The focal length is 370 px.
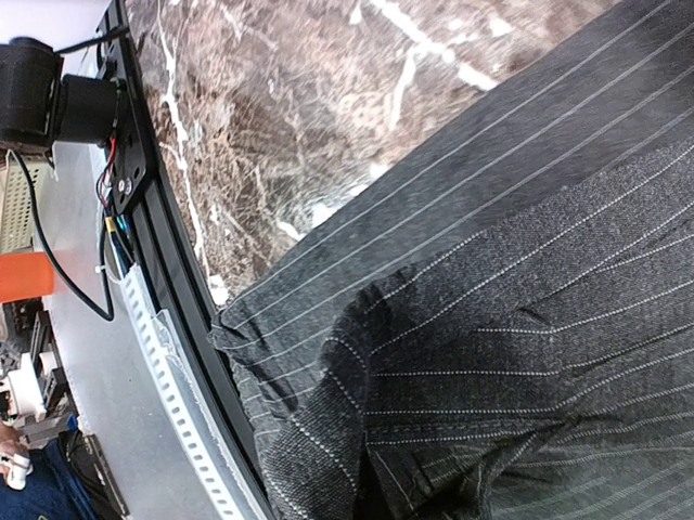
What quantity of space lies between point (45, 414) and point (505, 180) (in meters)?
0.990

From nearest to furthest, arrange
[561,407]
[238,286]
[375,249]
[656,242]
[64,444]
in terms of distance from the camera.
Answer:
1. [656,242]
2. [561,407]
3. [375,249]
4. [238,286]
5. [64,444]

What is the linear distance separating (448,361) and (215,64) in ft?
0.737

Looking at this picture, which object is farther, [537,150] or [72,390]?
[72,390]

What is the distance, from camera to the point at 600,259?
0.102 metres

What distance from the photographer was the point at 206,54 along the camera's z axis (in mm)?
221

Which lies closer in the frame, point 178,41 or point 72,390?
point 178,41

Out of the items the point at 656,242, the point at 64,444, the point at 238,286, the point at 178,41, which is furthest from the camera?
the point at 64,444

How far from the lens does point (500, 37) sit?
120 mm

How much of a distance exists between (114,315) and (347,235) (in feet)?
0.958

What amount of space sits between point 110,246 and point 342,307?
276 millimetres

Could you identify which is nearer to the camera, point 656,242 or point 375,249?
point 656,242

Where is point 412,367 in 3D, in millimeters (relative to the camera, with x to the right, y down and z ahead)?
(28, 40, 133)

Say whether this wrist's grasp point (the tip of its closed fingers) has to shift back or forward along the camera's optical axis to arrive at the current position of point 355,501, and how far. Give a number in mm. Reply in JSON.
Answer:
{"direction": "back", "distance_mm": 32}

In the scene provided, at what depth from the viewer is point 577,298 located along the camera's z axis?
0.108 metres

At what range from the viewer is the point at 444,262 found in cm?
12.6

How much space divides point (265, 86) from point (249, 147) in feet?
0.120

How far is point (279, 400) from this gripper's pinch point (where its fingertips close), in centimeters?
10.2

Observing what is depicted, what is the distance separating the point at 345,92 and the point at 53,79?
0.244 m

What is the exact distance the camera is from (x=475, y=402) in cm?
12.5

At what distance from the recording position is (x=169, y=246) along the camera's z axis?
25.5cm

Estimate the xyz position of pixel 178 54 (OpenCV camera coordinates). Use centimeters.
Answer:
(-12.4, -16.1, 24.1)

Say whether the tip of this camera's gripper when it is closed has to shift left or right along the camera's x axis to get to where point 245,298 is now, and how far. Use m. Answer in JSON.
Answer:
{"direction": "left", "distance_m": 0.047}

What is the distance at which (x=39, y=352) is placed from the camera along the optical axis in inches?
22.43

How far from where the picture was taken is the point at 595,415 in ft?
0.341

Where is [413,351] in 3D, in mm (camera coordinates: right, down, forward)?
(28, 34, 132)

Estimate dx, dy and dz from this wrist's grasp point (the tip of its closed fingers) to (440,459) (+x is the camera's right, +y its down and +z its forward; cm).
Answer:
(4.1, 2.7, 3.5)
